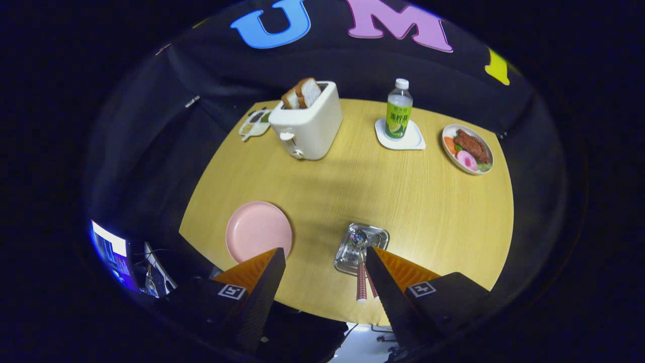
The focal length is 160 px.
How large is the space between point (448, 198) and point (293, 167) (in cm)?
43.1

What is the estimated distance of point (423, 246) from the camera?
0.30m

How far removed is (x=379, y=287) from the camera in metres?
0.10

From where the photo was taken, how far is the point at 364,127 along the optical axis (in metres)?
0.48

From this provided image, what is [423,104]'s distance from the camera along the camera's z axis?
49.0 cm

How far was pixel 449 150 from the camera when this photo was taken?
1.177ft

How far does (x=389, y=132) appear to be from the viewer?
0.41 m

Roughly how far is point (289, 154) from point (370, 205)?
0.962ft

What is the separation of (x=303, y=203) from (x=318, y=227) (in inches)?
3.13

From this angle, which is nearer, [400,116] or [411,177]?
[400,116]

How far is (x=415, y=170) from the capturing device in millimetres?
384

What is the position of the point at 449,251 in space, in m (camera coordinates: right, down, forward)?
(0.280, 0.167, 0.274)

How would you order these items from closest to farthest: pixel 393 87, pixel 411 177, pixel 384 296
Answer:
pixel 384 296 < pixel 411 177 < pixel 393 87

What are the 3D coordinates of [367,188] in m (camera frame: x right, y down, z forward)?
(0.097, 0.002, 0.391)

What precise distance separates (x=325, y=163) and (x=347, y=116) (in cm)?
23.5

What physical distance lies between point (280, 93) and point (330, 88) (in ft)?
1.41

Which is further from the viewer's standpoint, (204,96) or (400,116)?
(204,96)

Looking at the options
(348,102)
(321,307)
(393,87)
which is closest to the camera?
(321,307)

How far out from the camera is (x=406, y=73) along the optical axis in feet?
1.25

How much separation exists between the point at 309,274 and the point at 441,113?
788mm

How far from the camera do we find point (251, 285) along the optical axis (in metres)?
0.08

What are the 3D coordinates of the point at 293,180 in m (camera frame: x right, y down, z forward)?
(-0.092, -0.023, 0.443)
